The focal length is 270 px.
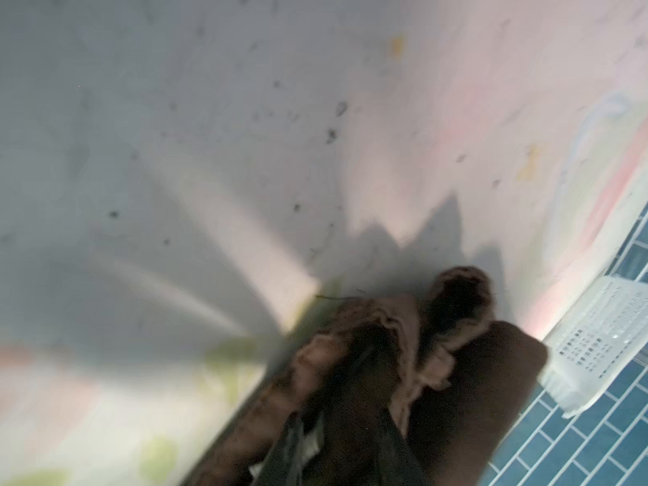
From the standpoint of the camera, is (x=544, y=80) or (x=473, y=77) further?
(x=544, y=80)

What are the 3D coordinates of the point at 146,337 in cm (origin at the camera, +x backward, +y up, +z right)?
(-7.2, -2.3, -4.6)

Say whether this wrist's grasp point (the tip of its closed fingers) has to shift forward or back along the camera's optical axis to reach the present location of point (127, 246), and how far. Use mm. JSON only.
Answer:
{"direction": "back", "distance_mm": 30}

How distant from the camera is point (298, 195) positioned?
0.077 m

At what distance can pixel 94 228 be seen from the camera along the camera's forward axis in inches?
2.21

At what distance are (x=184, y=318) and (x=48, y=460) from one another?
0.163 ft

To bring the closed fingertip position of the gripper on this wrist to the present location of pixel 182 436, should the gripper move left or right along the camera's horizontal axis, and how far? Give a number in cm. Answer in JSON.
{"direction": "left", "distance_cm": 5.5}

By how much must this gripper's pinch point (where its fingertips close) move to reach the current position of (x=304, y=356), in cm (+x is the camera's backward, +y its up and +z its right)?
(-1.1, 1.7, -1.1)

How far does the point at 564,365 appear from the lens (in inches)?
18.19

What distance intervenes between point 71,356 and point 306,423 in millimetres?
83

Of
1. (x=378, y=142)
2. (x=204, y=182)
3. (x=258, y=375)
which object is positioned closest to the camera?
(x=204, y=182)

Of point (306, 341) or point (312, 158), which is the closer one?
point (312, 158)

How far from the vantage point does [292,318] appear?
0.322 feet

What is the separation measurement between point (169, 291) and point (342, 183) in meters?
0.053

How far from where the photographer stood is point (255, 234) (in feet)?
0.246

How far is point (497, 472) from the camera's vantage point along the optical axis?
67.4cm

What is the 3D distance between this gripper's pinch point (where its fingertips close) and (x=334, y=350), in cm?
2.2

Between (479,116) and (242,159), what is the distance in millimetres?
89

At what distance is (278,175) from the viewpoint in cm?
7.1

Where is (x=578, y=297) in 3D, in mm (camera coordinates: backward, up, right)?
(-506, -101, 505)

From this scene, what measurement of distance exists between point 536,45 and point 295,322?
129mm

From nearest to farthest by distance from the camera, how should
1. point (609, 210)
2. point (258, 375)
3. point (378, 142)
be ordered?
point (378, 142), point (258, 375), point (609, 210)

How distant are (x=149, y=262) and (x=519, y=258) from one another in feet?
0.795

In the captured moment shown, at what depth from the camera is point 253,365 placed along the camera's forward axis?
0.098 m

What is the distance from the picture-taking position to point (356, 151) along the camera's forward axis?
0.080 m

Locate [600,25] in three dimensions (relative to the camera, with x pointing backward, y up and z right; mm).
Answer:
(-115, 85, 116)
